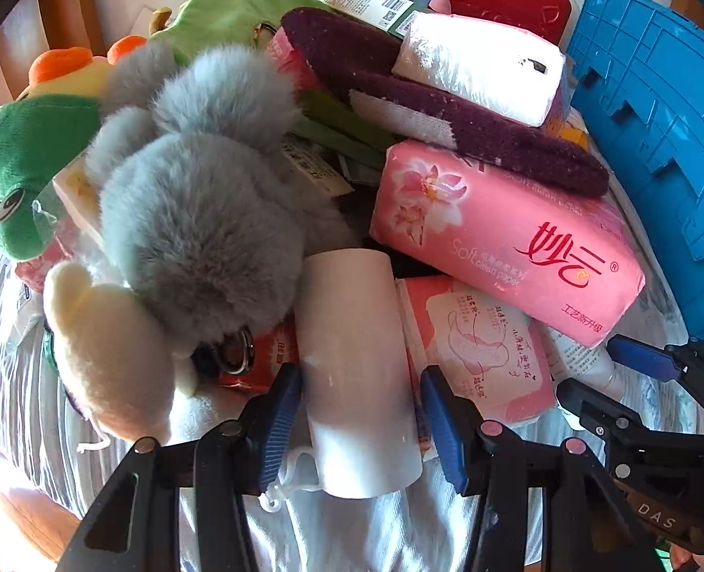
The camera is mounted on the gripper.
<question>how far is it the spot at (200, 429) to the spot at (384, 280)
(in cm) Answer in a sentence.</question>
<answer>It's about 9.8 centimetres.</answer>
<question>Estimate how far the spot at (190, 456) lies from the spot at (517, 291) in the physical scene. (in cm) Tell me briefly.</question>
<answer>12.8 centimetres or so.</answer>
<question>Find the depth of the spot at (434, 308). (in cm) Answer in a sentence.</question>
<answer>I'd estimate 12.9 centimetres.</answer>
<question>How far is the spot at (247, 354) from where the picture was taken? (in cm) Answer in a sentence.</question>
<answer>That's 11.0 centimetres.</answer>
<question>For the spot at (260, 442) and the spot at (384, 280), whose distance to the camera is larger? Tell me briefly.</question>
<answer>The spot at (384, 280), by depth.</answer>
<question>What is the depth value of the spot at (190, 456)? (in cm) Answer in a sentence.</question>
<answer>I'd say 6.1 centimetres.</answer>
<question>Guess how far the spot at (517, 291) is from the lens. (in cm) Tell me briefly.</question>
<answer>Somewhere near 10.9 centimetres.</answer>
